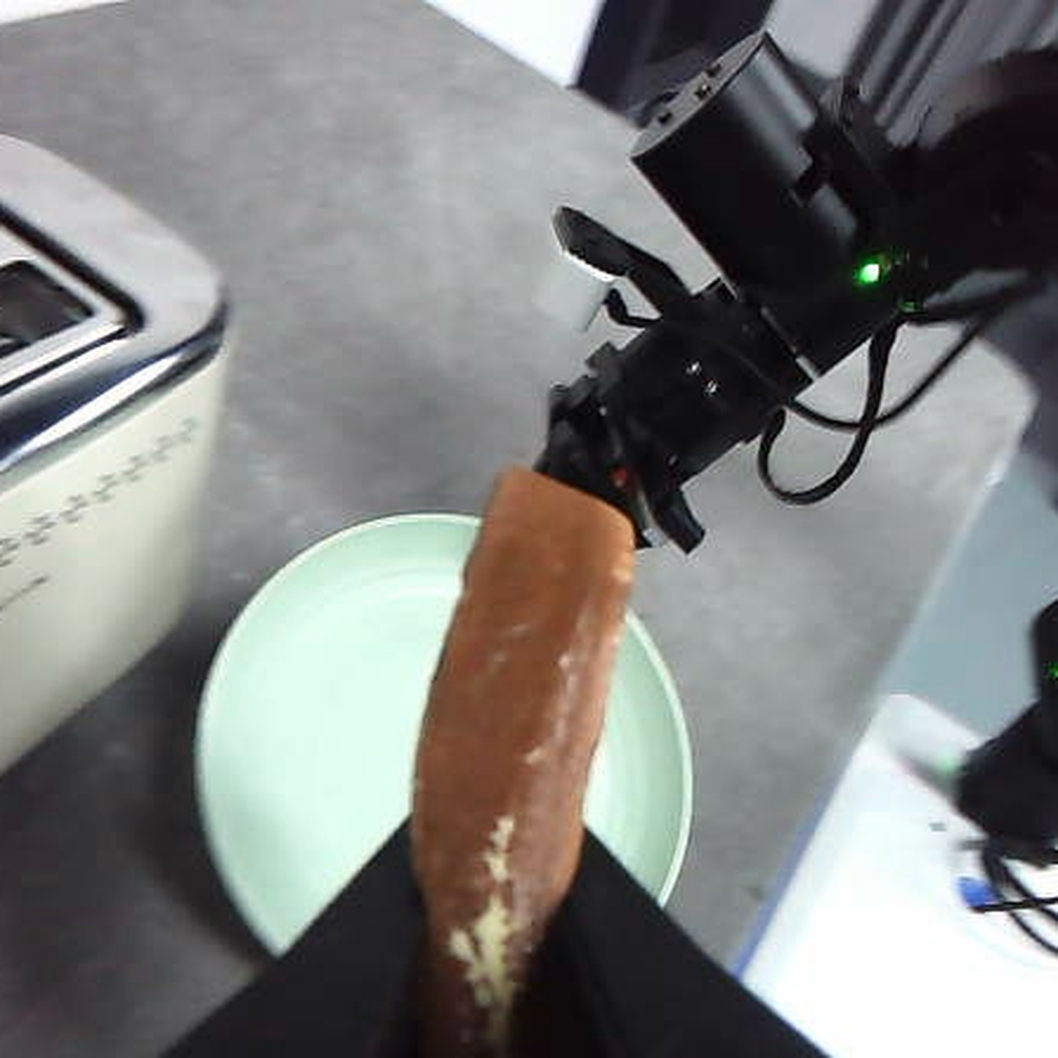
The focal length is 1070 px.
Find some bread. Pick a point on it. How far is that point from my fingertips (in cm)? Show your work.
Where the fingertips would meet: at (501, 825), depth: about 12.3 cm
Bread: at (511, 712), depth: about 9.4 cm
Ahead = object depth - fingertip depth = 9.4 - 12.3 = -2.9 cm
Right of the fingertips: about 0.1 cm
Down from the fingertips: about -1.7 cm
Distance = sqrt(ahead^2 + right^2 + down^2) = sqrt((-2.9)^2 + 0.1^2 + (-1.7)^2) = 3.4 cm
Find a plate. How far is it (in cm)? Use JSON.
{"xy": [312, 735], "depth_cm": 47.1}
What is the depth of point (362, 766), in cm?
47.2
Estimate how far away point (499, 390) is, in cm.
70.1
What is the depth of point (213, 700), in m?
0.434
